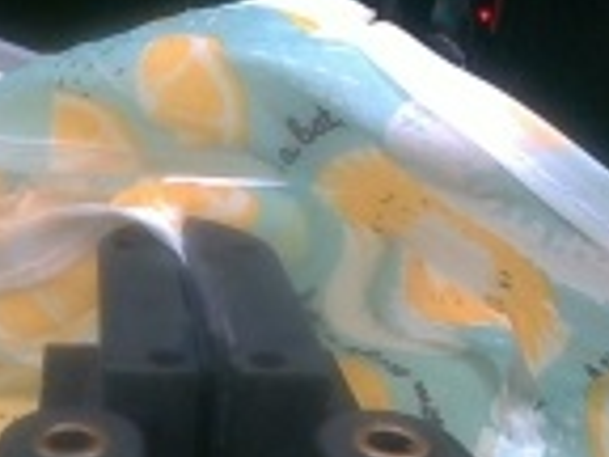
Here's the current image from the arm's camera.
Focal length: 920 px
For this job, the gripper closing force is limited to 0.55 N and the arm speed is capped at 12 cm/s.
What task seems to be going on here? Gripping or handling a plastic bag
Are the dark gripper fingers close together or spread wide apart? The gripper fingers are close together.
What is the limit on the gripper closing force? The gripper closing force is limited to 0.55 N.
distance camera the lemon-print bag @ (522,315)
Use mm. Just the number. 147
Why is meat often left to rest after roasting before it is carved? Resting helps the meat hold on to its juices when it is cut.
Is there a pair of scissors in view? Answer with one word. No
